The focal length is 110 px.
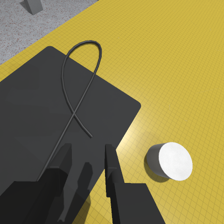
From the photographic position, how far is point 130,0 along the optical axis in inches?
14.78

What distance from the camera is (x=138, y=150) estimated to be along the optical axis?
208 millimetres

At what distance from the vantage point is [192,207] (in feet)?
0.64

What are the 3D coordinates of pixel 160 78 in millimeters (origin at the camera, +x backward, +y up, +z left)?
(-280, 78, -111)

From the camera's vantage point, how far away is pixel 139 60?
0.29 meters

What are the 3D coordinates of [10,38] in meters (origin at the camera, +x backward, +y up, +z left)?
(-1.329, 0.929, 1.289)

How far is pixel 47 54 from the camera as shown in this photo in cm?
23.8

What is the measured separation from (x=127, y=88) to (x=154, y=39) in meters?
0.18

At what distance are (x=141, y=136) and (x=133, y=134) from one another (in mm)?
17

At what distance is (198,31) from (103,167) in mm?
473

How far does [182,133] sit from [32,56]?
0.34m

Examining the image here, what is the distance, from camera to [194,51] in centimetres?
33.8

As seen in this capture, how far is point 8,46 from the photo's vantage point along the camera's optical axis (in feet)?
4.21

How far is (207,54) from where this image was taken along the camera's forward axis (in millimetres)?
345

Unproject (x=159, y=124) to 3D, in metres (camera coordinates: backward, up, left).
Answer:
(-0.235, -0.025, -0.091)

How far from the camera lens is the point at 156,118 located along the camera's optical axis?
0.783ft
